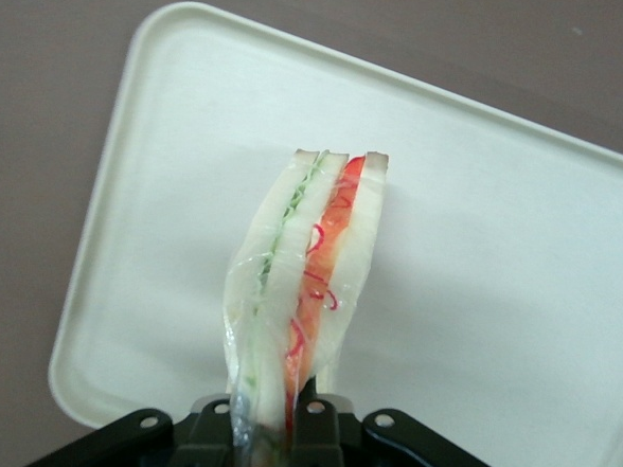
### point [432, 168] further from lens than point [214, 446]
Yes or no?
yes

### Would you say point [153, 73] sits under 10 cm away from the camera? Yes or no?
no

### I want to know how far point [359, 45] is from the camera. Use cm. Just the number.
24.3

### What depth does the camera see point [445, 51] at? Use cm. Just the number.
24.2

